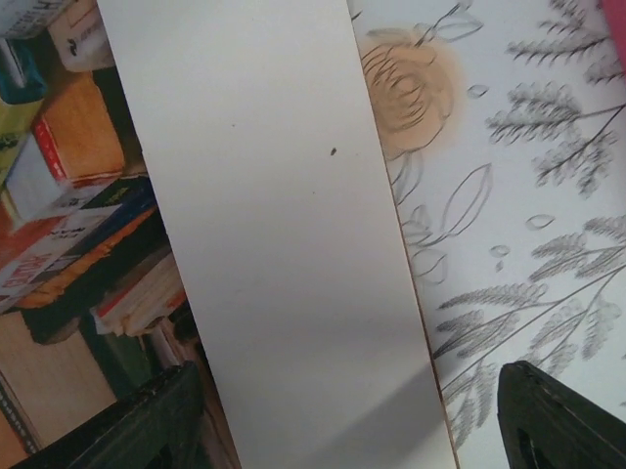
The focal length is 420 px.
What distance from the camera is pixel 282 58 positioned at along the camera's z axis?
0.292ft

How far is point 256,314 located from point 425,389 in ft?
0.15

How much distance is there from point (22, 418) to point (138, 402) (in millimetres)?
43

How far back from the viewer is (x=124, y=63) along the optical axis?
3.46 inches

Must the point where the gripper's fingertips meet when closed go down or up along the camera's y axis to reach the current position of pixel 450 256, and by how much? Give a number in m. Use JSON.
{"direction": "up", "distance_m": 0.029}

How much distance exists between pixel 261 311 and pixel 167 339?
23 mm

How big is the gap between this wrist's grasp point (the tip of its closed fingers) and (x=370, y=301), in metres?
0.02

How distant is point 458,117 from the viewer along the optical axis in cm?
10.2

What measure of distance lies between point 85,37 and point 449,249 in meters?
0.09

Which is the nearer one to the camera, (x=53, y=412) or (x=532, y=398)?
(x=532, y=398)

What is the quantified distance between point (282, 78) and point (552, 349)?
9.7 centimetres

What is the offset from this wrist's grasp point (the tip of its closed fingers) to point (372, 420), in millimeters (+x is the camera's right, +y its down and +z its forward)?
(6, 10, 5)

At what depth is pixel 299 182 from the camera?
92 mm

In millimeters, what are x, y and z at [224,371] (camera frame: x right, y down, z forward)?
(-20, 31, 96)

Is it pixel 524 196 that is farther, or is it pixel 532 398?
pixel 524 196

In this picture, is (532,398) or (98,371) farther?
(98,371)

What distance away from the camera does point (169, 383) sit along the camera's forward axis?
0.08m

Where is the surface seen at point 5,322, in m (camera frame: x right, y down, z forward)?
(-0.067, 0.019, 0.096)

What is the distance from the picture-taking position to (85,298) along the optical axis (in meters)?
0.10

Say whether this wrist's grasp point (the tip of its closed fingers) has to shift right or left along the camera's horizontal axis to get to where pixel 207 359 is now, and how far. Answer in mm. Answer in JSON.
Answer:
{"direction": "left", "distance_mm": 32}

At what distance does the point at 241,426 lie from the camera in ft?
0.32

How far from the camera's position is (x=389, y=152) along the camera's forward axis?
102mm

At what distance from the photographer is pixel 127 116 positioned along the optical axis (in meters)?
0.09

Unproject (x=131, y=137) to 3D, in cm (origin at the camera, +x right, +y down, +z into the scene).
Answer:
(-3.9, -2.1, 9.3)
